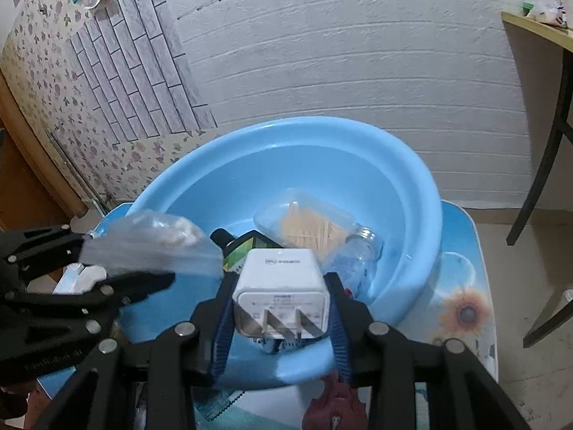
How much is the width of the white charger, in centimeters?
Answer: It's about 3.8cm across.
